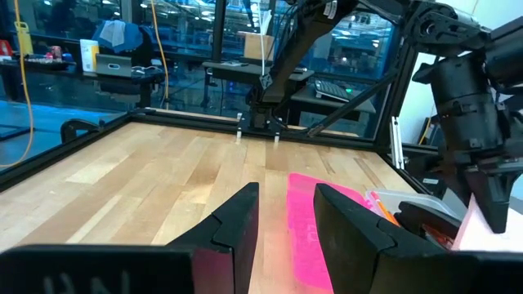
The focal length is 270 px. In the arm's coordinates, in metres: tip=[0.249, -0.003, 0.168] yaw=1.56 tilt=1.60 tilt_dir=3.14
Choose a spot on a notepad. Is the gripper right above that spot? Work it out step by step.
Notepad: at (474, 235)
Where the gripper would land: below the image
Offset right in the image ~ 0.241 m
Offset up in the image ~ 0.151 m
Image right, in the arm's axes = (cos(yaw), sin(yaw)) = (cos(1.56), sin(1.56)) = (0.011, 1.000)
Image up, in the arm's axes = (-sin(yaw), cos(yaw)) = (-1.000, 0.011)
Move = offset right * image right + offset up * image up = 0.241 * (0.011, 1.000) + 0.151 * (-1.000, 0.011) = (-0.148, 0.243) m
Target = tip + move = (0.249, -0.003) + (-0.148, 0.243) = (0.101, 0.240) m
Length of the move = sqrt((-0.148)**2 + 0.243**2) = 0.285 m
Lined up (within 0.02 m)? 0.285 >= 0.02, so no
